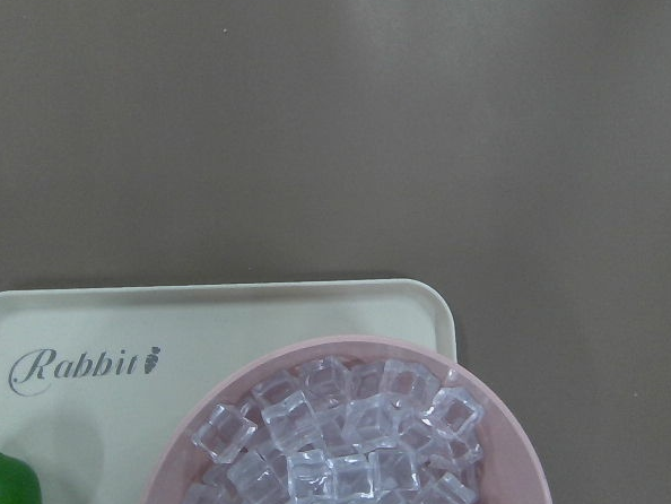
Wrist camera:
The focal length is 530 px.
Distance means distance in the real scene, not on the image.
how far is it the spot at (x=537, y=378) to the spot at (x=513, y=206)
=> Somewhere around 0.123 meters.
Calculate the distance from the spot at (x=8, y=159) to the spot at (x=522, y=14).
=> Just about 0.380 meters.
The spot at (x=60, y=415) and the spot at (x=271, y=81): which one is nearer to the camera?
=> That's the spot at (x=60, y=415).
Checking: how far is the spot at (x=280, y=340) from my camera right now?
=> It's 0.344 meters away.
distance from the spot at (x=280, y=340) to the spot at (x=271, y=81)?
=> ~0.179 meters
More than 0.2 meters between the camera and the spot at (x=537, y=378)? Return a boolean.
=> True
